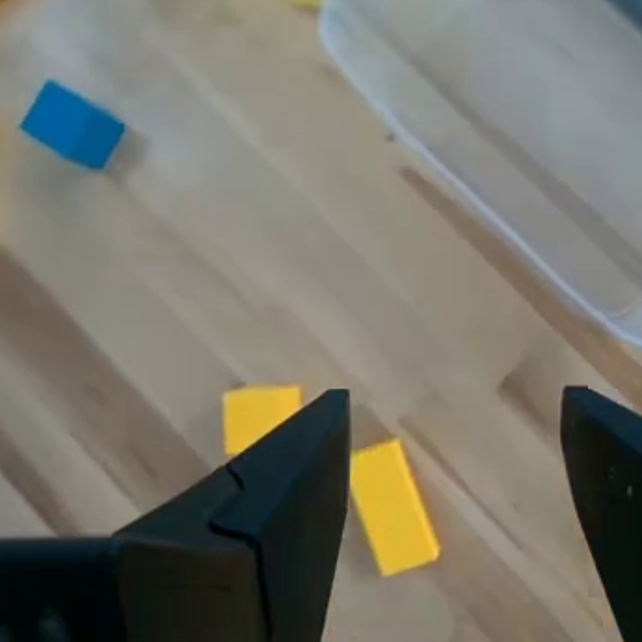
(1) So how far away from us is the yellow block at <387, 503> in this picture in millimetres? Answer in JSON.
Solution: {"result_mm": 295}
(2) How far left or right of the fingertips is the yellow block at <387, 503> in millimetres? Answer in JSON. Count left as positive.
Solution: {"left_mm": 20}
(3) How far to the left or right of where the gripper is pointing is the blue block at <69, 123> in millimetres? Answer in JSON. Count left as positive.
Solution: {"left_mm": 181}
